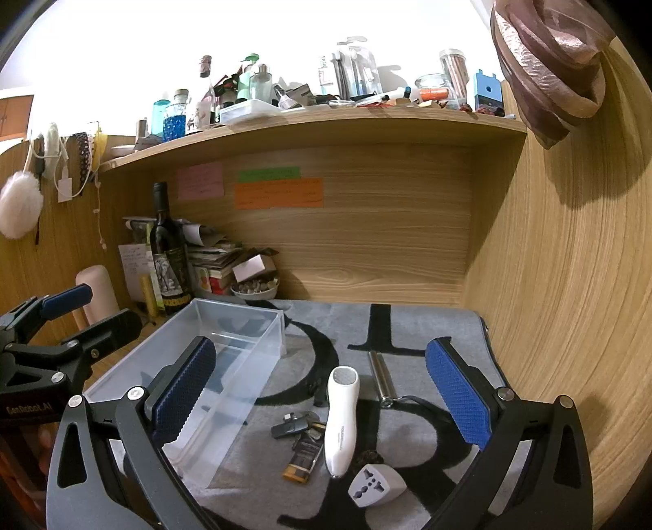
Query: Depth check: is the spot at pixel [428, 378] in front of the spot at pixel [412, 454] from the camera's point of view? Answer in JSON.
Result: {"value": false}
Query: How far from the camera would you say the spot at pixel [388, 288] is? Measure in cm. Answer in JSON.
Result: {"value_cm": 54.6}
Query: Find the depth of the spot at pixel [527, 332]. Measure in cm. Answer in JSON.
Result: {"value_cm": 23.4}
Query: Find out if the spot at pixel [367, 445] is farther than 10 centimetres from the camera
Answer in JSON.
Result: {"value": true}
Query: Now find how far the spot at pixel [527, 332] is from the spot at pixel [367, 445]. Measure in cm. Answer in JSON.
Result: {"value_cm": 24.1}
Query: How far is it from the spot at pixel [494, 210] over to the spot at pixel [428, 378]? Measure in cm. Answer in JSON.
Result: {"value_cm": 29.2}
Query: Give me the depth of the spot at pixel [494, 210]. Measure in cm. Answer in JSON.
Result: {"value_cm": 34.3}
